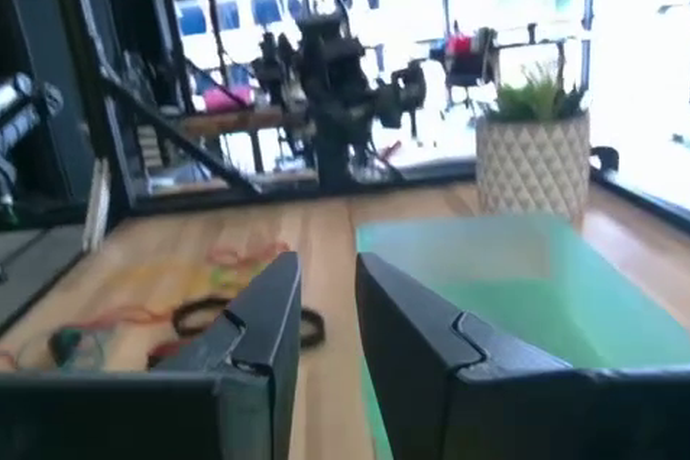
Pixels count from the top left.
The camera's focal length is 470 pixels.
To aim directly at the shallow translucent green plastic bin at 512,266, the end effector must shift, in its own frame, down.
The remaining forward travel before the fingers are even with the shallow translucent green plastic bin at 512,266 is 30.0cm.
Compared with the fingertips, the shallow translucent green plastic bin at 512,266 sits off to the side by 19.8cm to the right.
